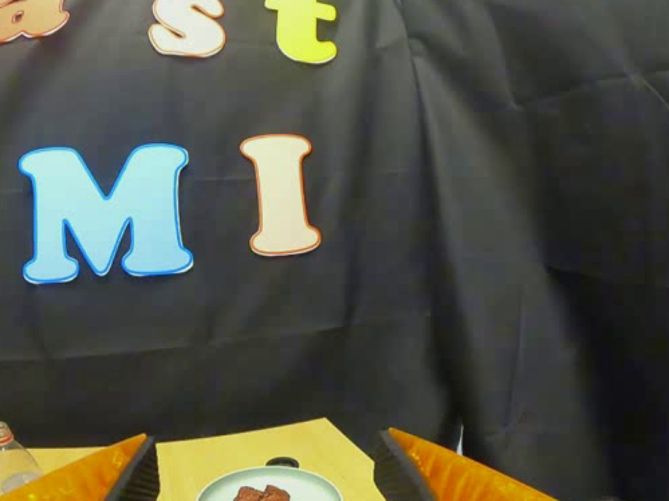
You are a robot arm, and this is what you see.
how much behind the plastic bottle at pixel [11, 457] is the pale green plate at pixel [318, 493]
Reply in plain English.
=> It's 20.5 cm farther away.
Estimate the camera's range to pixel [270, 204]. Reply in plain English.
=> About 91.1 cm from the camera.
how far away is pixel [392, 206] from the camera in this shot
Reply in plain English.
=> Roughly 99.4 cm.
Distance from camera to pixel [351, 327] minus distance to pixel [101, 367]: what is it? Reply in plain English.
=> Just about 21.4 cm.
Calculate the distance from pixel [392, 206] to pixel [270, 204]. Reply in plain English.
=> That's roughly 28.2 cm.
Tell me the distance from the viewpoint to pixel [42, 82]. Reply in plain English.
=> I'd say 71.7 cm.
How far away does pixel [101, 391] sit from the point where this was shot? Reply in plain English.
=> 74.3 cm, roughly.
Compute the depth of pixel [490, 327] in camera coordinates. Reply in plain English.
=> The depth is 84.8 cm.
